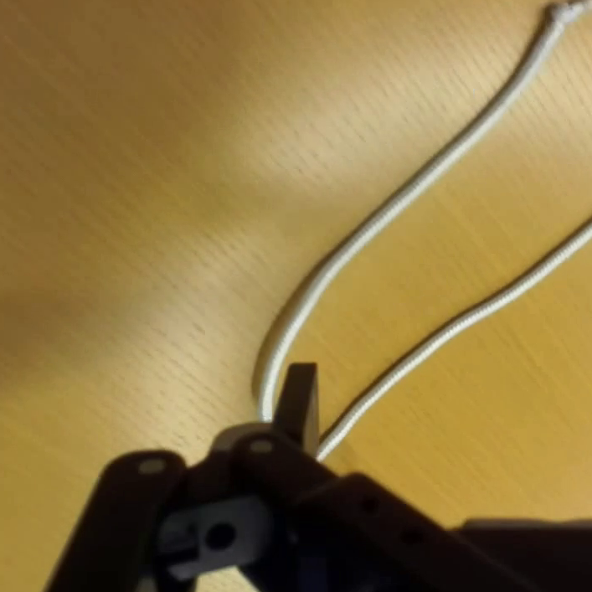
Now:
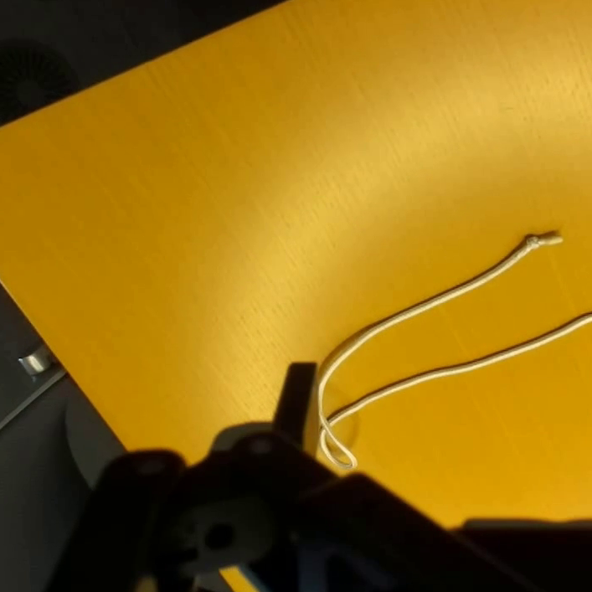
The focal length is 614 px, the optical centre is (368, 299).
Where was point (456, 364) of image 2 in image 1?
[488, 294]
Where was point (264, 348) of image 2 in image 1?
[126, 371]
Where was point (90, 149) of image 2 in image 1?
out of view
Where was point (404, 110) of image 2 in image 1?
out of view
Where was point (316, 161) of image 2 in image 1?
out of view
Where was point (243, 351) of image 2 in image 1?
[83, 390]
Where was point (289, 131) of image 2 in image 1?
out of view
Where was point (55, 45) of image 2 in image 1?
out of view
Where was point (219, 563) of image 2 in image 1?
on the gripper
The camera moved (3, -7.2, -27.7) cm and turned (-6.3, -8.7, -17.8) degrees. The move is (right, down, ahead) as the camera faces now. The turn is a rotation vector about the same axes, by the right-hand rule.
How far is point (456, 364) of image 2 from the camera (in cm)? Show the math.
Match in image 1: (488, 294)
Lens distortion: small
Corrected for the turn = (488, 294) rotated by (6.3, 8.7, 17.8) degrees = (594, 279)
Disparity in x = 594 − 456 = 138 px
Pixels from centre = 594 − 368 = 226 px
Depth = (focal length × move right − pixels from centre × move ahead) ÷ disparity = (614 × 3 − 226 × (-27.7)) ÷ 138 = (1842 − (-6260.2)) ÷ 138 = 8102.2 ÷ 138 = 58.7 cm
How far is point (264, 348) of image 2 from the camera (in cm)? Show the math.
Match in image 1: (126, 371)
Lens distortion: small
Corrected for the turn = (126, 371) rotated by (6.3, 8.7, 17.8) degrees = (228, 243)
Disparity in y = 243 − 348 = -105 px
Pixels from centre = 243 − 299 = -56 px
Depth = (focal length × move down − pixels from centre × move ahead) ÷ disparity = (614 × (-7.2) − (-56) × (-27.7)) ÷ (-105) = (-4420.8 − 1551.2) ÷ (-105) = -5972 ÷ (-105) = 56.9 cm
